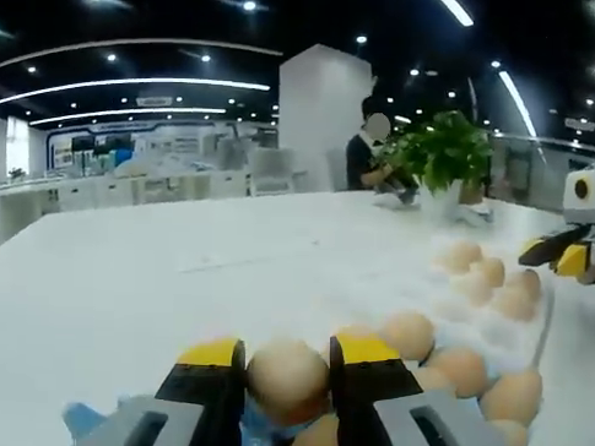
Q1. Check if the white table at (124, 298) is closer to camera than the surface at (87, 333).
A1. No

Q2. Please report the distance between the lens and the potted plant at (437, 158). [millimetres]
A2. 642 mm, roughly.

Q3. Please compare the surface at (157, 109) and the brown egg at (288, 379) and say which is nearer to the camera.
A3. The brown egg at (288, 379) is the nearer one.

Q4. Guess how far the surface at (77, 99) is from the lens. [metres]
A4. 3.564 m, roughly.

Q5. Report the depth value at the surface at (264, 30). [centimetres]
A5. 293.9 cm or so.

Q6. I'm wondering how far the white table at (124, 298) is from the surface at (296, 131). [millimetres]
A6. roughly 3657 mm

